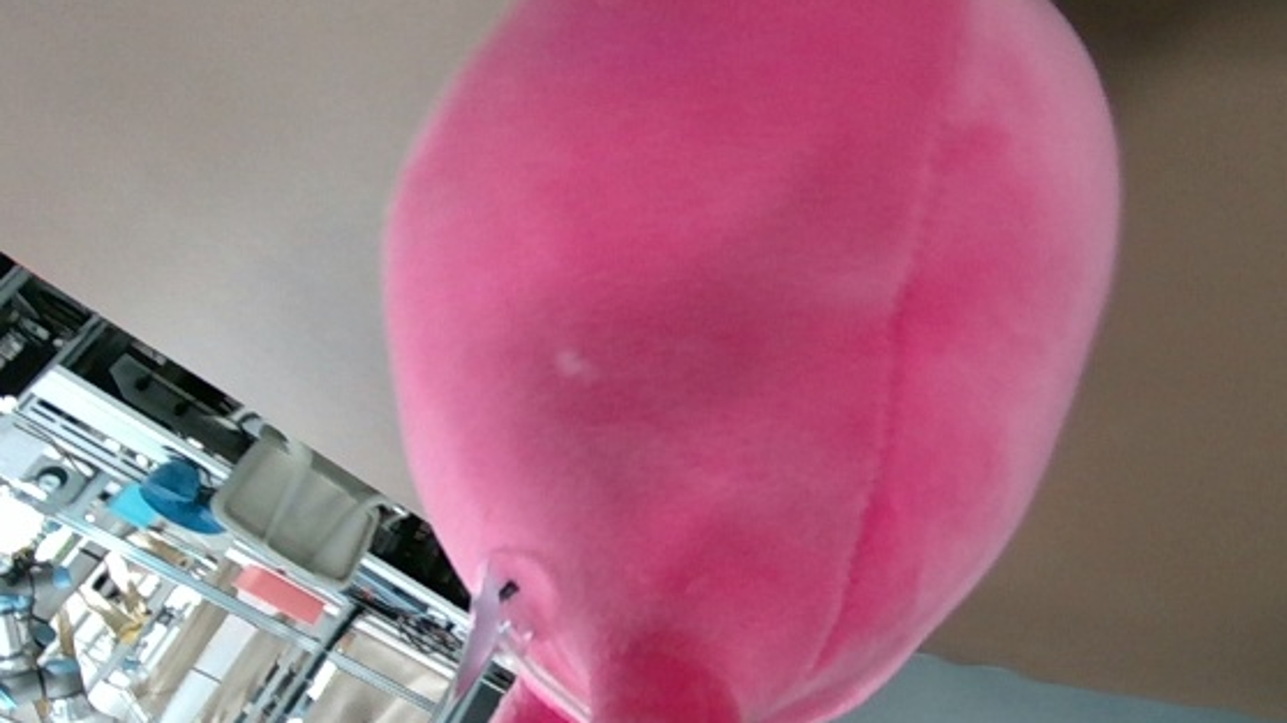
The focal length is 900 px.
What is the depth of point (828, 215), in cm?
15.0
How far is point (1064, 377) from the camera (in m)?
0.172
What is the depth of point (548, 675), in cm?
14.0
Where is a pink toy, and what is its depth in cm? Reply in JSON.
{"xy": [752, 220], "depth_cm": 14.9}
